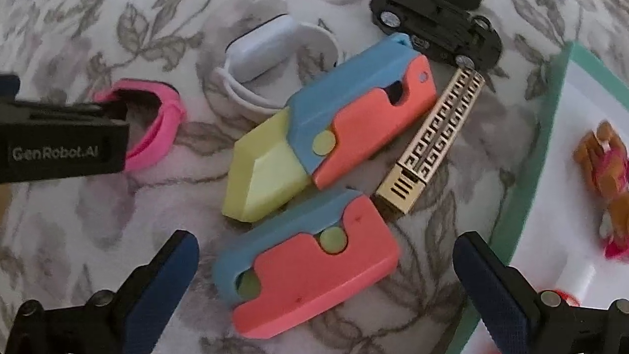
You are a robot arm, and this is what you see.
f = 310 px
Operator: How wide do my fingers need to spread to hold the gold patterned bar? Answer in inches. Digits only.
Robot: 0.6
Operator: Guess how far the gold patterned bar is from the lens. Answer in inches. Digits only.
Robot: 4.9
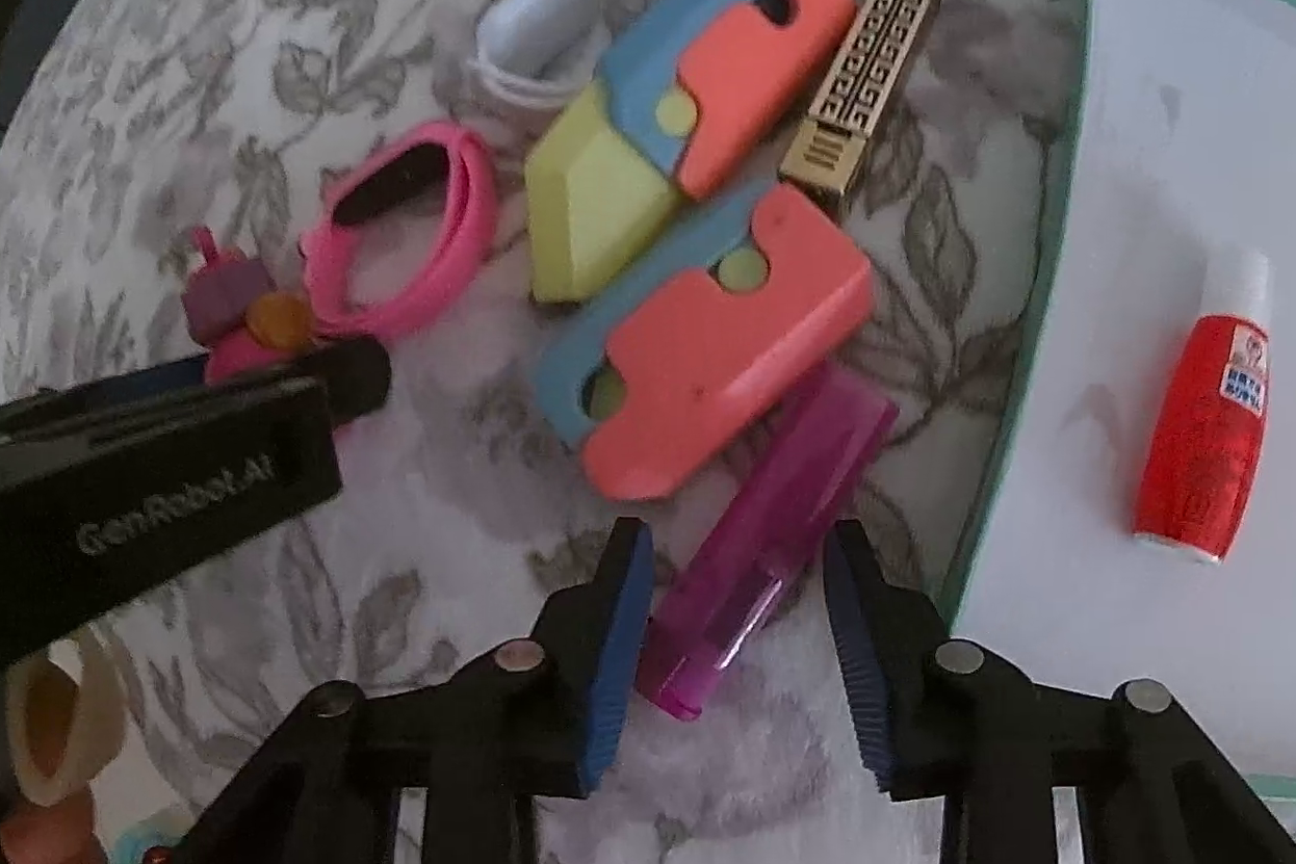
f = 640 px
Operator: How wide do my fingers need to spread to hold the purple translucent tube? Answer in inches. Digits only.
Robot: 0.8
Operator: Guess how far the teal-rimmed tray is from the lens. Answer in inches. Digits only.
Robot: 4.2
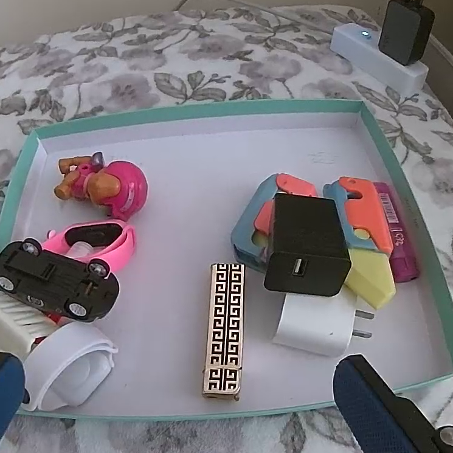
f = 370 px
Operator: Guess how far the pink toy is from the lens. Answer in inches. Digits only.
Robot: 10.0
